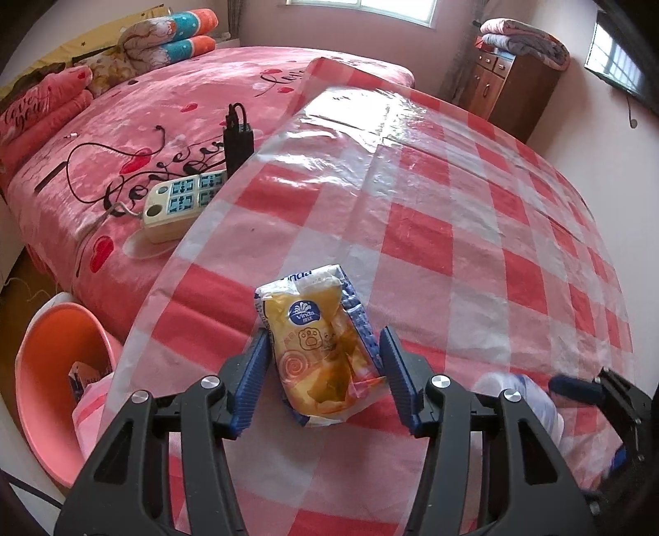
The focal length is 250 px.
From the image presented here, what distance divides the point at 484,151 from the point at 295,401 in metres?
0.39

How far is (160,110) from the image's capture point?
1.674ft

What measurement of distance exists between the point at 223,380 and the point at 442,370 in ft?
0.39

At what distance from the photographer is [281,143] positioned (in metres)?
0.22

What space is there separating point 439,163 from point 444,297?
17.1cm

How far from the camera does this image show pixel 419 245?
176 millimetres

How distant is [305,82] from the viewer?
330 millimetres

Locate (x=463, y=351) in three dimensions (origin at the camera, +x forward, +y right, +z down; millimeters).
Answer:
(136, 87, 51)

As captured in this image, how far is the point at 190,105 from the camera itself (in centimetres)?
51.6

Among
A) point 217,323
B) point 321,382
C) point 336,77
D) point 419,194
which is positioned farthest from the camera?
point 336,77

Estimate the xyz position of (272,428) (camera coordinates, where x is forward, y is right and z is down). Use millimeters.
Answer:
(106, -27, 79)

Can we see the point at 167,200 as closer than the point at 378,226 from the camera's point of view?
No

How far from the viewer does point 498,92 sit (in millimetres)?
912

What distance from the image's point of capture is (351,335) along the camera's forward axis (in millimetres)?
116

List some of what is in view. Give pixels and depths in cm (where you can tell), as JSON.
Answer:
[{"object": "bed", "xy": [165, 107], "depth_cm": 51.8}, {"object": "wooden cabinet", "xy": [507, 83]}, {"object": "pink plastic bin", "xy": [50, 388]}, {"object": "red-and-white checked plastic cloth", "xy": [453, 215], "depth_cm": 20.0}, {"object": "power strip", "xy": [181, 202], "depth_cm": 26.7}]

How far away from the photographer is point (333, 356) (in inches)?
4.44

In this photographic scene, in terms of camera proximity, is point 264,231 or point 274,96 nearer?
point 264,231

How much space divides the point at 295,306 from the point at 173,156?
0.43 m
